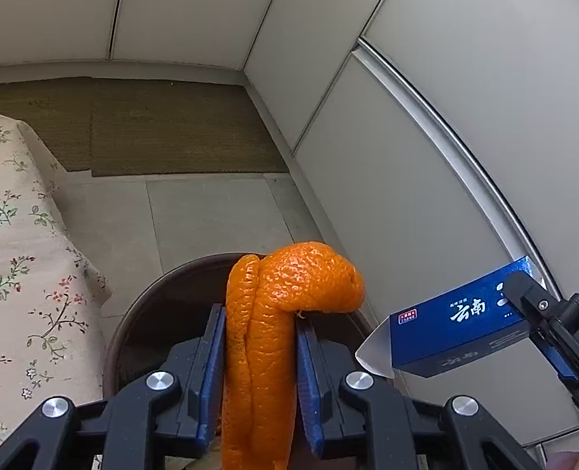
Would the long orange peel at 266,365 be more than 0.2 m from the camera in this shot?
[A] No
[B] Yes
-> A
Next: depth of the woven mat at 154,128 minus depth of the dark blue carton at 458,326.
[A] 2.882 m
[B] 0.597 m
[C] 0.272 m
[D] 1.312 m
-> B
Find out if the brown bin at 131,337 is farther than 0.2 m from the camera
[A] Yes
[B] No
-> A
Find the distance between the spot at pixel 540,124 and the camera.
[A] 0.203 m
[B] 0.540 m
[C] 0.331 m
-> C
